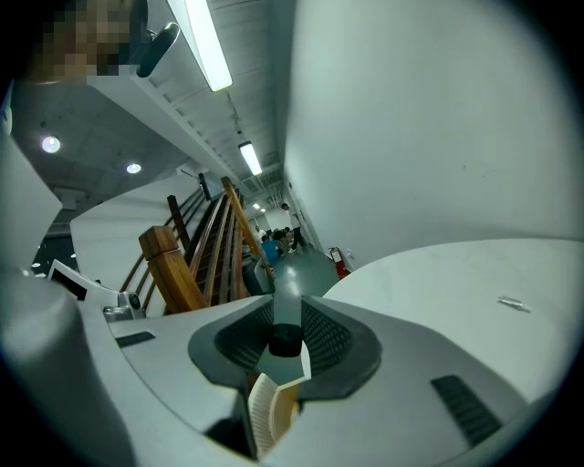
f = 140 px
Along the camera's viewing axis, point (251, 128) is 1803 millimeters out.
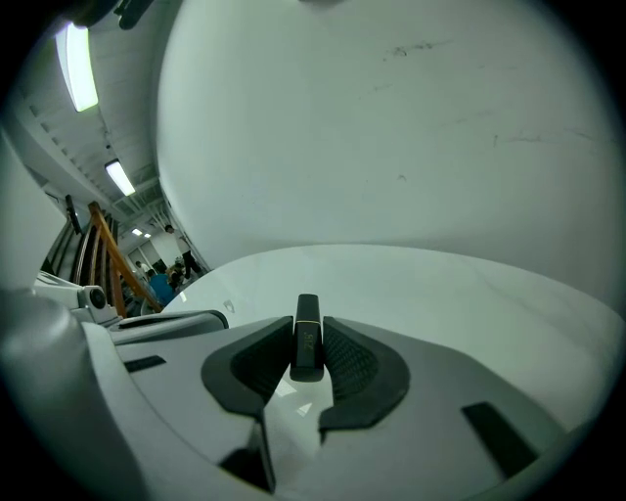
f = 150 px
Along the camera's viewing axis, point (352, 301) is 225 millimeters out.
